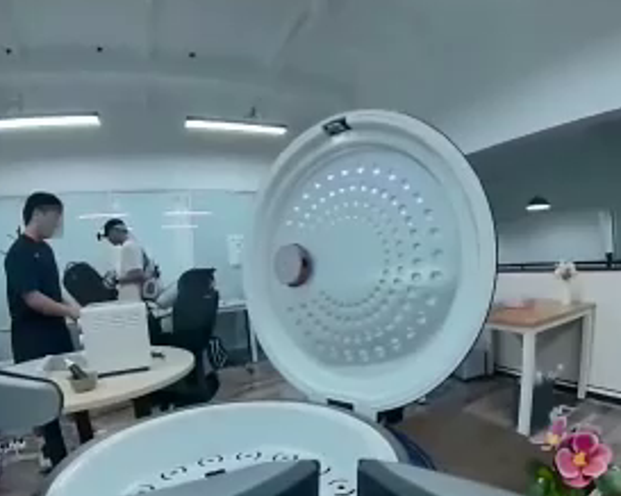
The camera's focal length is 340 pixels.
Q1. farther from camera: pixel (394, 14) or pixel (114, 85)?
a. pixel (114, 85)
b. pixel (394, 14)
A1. a. pixel (114, 85)

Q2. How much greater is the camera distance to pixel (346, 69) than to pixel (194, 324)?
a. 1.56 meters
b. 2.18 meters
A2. b. 2.18 meters

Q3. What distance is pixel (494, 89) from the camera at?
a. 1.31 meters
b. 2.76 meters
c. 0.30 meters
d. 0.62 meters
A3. b. 2.76 meters

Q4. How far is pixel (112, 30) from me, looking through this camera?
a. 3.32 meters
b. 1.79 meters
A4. a. 3.32 meters

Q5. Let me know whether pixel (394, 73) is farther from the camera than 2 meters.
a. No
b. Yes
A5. b. Yes

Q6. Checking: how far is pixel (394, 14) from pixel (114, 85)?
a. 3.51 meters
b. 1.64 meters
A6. a. 3.51 meters

